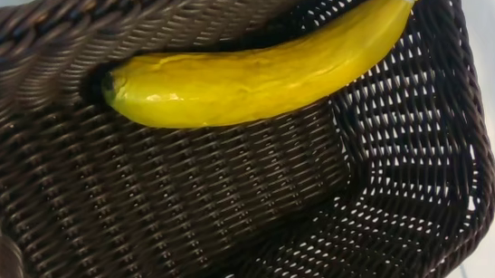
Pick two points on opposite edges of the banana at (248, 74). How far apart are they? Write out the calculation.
Physical span ≈ 13.4 cm
Edges: (117, 110), (401, 33)
Apparent span = sqrt((401 - 117)^2 + (110 - 33)^2) = 294 px
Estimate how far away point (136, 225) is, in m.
0.21
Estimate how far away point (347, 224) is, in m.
0.25
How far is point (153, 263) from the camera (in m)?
0.22
